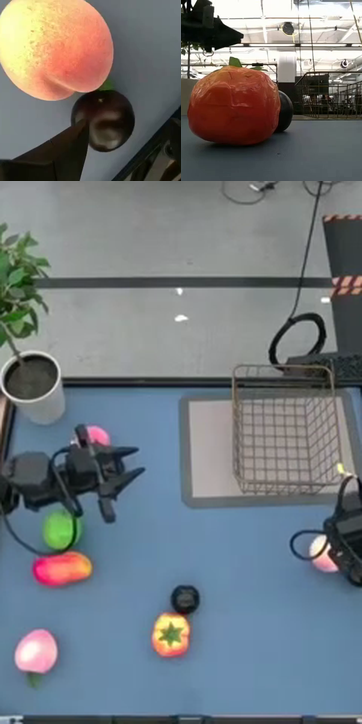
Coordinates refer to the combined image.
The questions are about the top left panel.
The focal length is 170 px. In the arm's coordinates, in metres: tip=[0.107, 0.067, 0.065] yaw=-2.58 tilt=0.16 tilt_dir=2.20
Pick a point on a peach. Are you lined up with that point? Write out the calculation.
Peach: pixel (54, 48)
Spot straight below the gripper: (121, 76)
Gap right in the image ≈ -0.042 m
Gap up in the image ≈ 0.046 m
Image right, in the arm's axes = (cos(yaw), sin(yaw)) = (cos(-2.58), sin(-2.58)) = (-0.846, -0.533)
Image up, in the arm's axes = (-sin(yaw), cos(yaw)) = (0.533, -0.846)
Move = gap right × image right + gap up × image up = -0.042 × (-0.846, -0.533) + 0.046 × (0.533, -0.846) = (0.060, -0.017) m
Target = tip + move = (0.107, 0.067) + (0.060, -0.017) = (0.167, 0.050) m
Distance to move = √(0.060² + (-0.017)²) = 0.062 m
Lined up (within 0.02 m)? 0.062 ≥ 0.02, so no
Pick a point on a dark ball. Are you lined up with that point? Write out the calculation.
Dark ball: pixel (103, 119)
Spot straight below the gripper: (121, 76)
Gap right in the image ≈ -0.017 m
Gap up in the image ≈ -0.016 m
Image right, in the arm's axes = (cos(yaw), sin(yaw)) = (cos(-2.58), sin(-2.58)) = (-0.846, -0.533)
Image up, in the arm's axes = (-sin(yaw), cos(yaw)) = (0.533, -0.846)
Move = gap right × image right + gap up × image up = -0.017 × (-0.846, -0.533) + (-0.016) × (0.533, -0.846) = (0.006, 0.023) m
Target = tip + move = (0.107, 0.067) + (0.006, 0.023) = (0.113, 0.090) m
Distance to move = √(0.006² + 0.023²) = 0.024 m
Lined up (within 0.02 m)? 0.024 ≥ 0.02, so no
